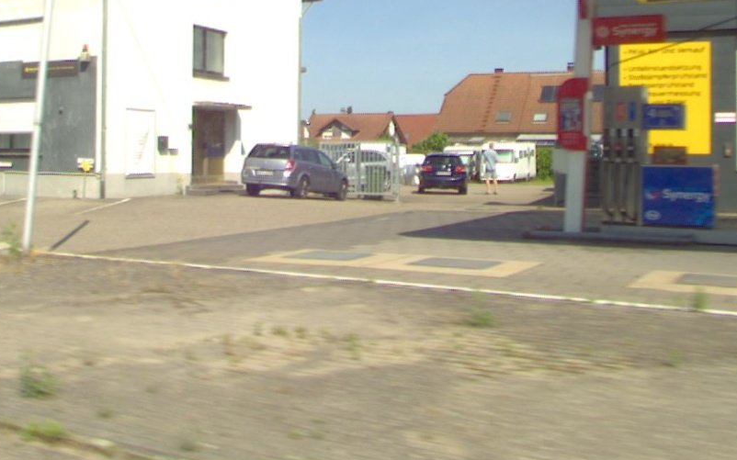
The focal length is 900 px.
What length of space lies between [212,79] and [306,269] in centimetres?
1701

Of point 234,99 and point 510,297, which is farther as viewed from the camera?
point 234,99

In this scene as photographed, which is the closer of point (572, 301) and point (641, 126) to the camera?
point (572, 301)

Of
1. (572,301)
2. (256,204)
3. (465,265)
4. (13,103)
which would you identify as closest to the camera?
(572,301)

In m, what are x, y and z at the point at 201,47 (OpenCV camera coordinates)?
(-4.83, -5.06, 25.37)

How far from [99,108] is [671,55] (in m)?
13.4

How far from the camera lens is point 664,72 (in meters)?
21.1

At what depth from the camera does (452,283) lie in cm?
893

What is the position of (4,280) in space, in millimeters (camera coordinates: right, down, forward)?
(-3336, 454, 7985)

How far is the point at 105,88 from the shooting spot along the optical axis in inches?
841

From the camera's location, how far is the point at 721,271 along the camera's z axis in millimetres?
10488

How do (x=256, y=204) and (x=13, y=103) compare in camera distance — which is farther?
(x=13, y=103)

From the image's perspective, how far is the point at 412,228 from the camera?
53.1ft

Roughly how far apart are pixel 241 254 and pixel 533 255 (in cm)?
362

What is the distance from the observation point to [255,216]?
1757 centimetres

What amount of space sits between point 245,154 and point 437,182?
825cm

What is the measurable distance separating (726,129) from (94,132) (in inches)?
573

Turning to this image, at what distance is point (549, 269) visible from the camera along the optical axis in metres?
10.2

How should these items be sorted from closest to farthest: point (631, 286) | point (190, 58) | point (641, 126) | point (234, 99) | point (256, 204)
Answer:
1. point (631, 286)
2. point (641, 126)
3. point (256, 204)
4. point (190, 58)
5. point (234, 99)

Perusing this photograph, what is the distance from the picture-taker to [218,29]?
1021 inches

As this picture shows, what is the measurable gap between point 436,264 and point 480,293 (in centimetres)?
275

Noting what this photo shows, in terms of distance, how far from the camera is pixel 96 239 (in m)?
12.8

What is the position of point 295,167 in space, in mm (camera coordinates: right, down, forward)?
(-1987, -1595, 24051)
